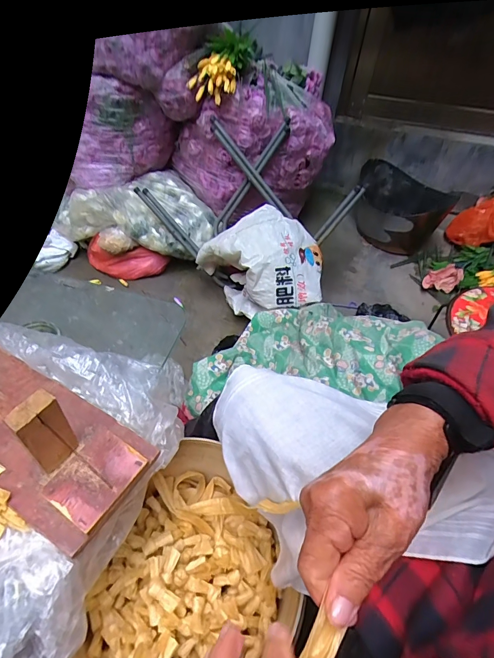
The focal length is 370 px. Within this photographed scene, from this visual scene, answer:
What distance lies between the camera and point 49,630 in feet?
0.99

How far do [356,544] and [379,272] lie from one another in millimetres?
1249

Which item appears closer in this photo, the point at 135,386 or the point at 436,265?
the point at 135,386

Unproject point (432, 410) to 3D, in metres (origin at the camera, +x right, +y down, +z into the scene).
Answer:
(0.126, 0.055, 0.249)

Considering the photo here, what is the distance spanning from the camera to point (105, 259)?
46.71 inches

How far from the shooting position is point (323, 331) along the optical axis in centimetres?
81.6

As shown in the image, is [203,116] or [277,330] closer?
[277,330]

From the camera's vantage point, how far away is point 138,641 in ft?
1.40

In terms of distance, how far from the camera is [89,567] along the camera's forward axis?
350 millimetres

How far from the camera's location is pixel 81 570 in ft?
1.11

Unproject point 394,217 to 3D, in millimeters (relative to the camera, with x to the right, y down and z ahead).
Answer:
(517, -392, 1286)

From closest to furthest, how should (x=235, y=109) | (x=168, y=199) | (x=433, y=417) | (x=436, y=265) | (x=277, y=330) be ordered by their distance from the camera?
(x=433, y=417) < (x=277, y=330) < (x=235, y=109) < (x=168, y=199) < (x=436, y=265)

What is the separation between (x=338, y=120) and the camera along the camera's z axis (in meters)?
1.46

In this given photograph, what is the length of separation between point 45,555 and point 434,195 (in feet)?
5.66

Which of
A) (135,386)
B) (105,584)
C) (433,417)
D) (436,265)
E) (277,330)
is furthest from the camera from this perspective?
(436,265)

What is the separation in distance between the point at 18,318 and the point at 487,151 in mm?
1771

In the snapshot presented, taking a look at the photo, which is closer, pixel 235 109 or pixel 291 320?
pixel 291 320

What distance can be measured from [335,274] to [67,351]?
1.04 meters

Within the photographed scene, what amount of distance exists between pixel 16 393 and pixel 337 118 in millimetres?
1497

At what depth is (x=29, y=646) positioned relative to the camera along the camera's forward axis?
11.67 inches

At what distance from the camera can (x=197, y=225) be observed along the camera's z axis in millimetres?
1221

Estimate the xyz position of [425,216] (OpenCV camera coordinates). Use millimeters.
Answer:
(612, -386, 1257)

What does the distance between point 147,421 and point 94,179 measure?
108.2cm
